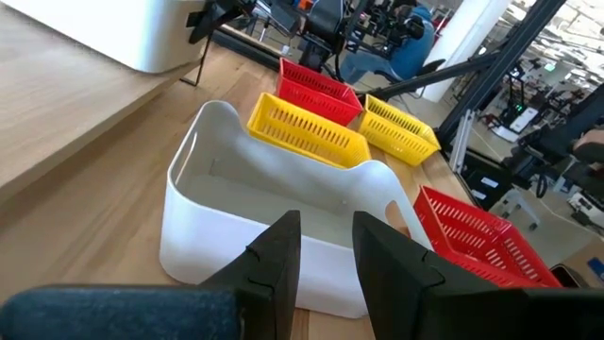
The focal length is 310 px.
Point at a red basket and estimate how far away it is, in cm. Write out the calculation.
Position in the image: (324, 95)
Endpoints: (278, 76), (361, 112)
Span in the image = sqrt((361 - 278)**2 + (112 - 76)**2) = 90 px
True span ~ 14.9 cm
Distance from the camera = focal length * true span / span in the image = 310 * 14.9 / 90 = 51.3 cm
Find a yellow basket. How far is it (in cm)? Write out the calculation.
Position in the image: (393, 130)
Endpoints: (363, 115), (433, 152)
Span in the image = sqrt((433 - 363)**2 + (152 - 115)**2) = 79 px
True span ~ 14.5 cm
Distance from the camera = focal length * true span / span in the image = 310 * 14.5 / 79 = 56.9 cm
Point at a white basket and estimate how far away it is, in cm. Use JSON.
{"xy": [240, 179], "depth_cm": 32.9}
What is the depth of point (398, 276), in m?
0.07
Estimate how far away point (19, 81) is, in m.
0.24
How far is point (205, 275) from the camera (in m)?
0.21
